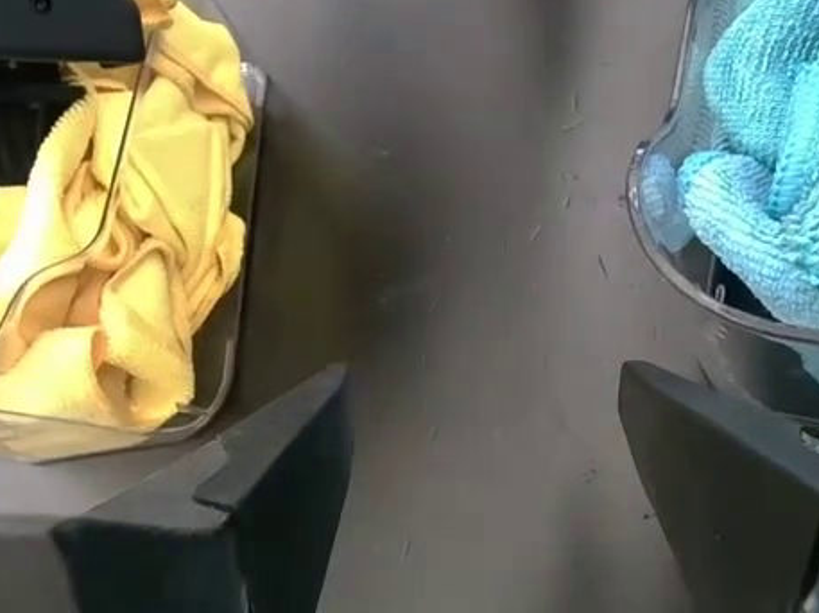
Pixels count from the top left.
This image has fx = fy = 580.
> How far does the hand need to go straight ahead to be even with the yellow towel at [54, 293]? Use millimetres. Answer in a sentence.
The gripper's remaining advance to be level with the yellow towel at [54, 293] is 79 millimetres.
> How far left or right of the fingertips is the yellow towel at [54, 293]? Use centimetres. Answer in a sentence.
Measured left/right from the fingertips, the yellow towel at [54, 293] sits 13.2 centimetres to the left.
